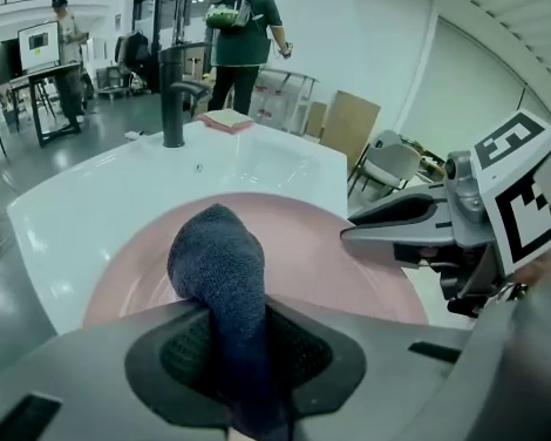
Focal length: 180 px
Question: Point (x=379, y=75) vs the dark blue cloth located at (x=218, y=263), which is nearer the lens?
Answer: dark blue cloth located at (x=218, y=263)

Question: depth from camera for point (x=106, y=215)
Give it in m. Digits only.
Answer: 0.15

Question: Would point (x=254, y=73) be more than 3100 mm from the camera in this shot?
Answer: no

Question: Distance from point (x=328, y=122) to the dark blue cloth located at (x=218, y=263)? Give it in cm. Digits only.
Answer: 277

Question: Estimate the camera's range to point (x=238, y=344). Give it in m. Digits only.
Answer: 0.09

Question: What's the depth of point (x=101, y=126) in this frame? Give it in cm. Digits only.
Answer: 132

